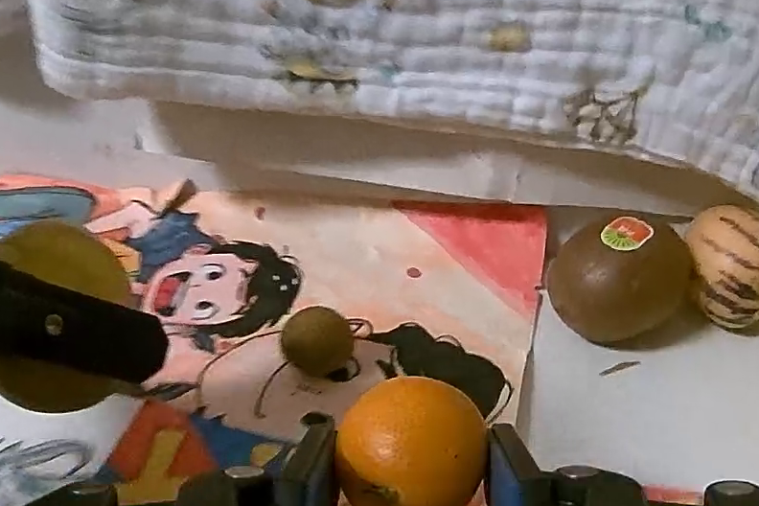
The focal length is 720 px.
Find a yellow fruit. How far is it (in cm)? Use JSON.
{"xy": [55, 252], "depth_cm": 17.9}
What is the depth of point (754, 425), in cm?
24.8
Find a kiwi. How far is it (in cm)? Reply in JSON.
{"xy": [619, 278], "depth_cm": 27.5}
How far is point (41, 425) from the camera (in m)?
0.252
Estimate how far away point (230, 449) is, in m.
0.244
